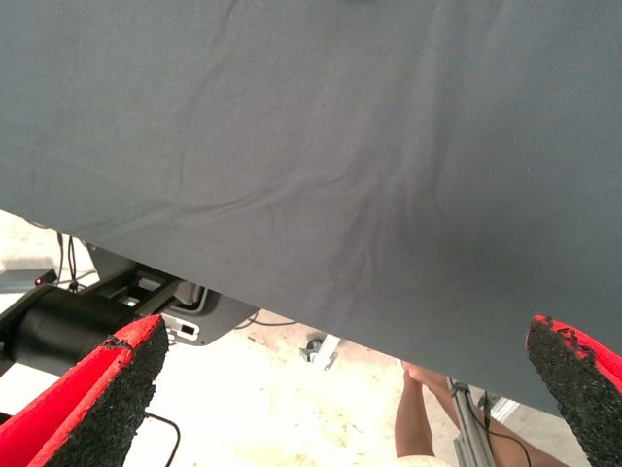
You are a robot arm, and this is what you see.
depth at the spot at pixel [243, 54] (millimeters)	254
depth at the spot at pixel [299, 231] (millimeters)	301
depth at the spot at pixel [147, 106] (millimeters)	274
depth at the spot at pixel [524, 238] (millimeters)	281
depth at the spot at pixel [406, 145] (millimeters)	266
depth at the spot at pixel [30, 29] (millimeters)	262
